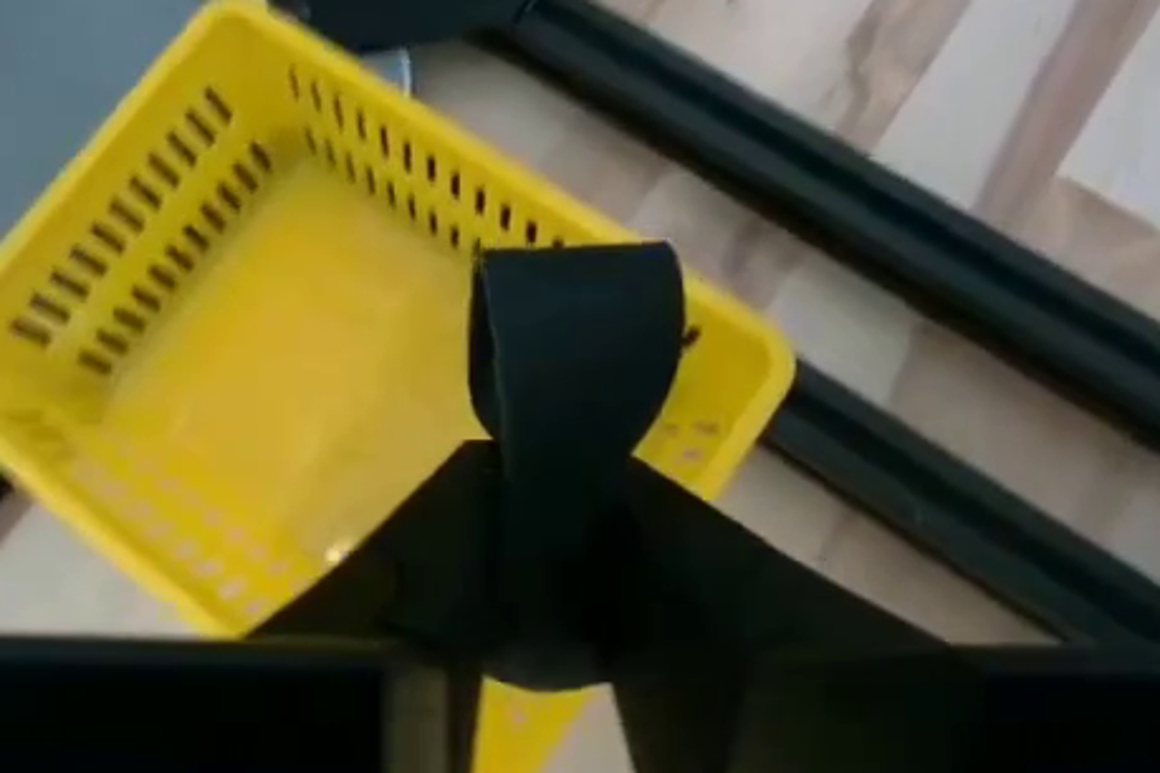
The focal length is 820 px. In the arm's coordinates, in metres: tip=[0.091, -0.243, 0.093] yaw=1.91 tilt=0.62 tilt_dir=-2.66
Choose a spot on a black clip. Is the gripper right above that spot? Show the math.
Black clip: at (572, 357)
Going straight down, the gripper lands at: (539, 471)
Offset right in the picture ≈ 0.003 m
Offset up in the picture ≈ 0.008 m
Picture right, in the arm's axes = (cos(yaw), sin(yaw)) = (cos(1.91), sin(1.91)) = (-0.333, 0.943)
Picture up, in the arm's axes = (-sin(yaw), cos(yaw)) = (-0.943, -0.333)
Move = offset right × picture right + offset up × picture up = 0.003 × (-0.333, 0.943) + 0.008 × (-0.943, -0.333) = (-0.009, 0.000) m
Target = tip + move = (0.091, -0.243) + (-0.009, 0.000) = (0.082, -0.243) m
Distance to move = √((-0.009)² + 0.000²) = 0.009 m
Lined up (within 0.02 m)? 0.009 < 0.02, so yes
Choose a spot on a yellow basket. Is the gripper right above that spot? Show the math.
Yellow basket: at (286, 357)
Going straight down, the gripper lands at: (539, 471)
Offset right in the picture ≈ -0.070 m
Offset up in the picture ≈ 0.040 m
Picture right, in the arm's axes = (cos(yaw), sin(yaw)) = (cos(1.91), sin(1.91)) = (-0.333, 0.943)
Picture up, in the arm's axes = (-sin(yaw), cos(yaw)) = (-0.943, -0.333)
Move = offset right × picture right + offset up × picture up = -0.070 × (-0.333, 0.943) + 0.040 × (-0.943, -0.333) = (-0.014, -0.079) m
Target = tip + move = (0.091, -0.243) + (-0.014, -0.079) = (0.077, -0.322) m
Distance to move = √((-0.014)² + (-0.079)²) = 0.080 m
Lined up (within 0.02 m)? 0.080 ≥ 0.02, so no
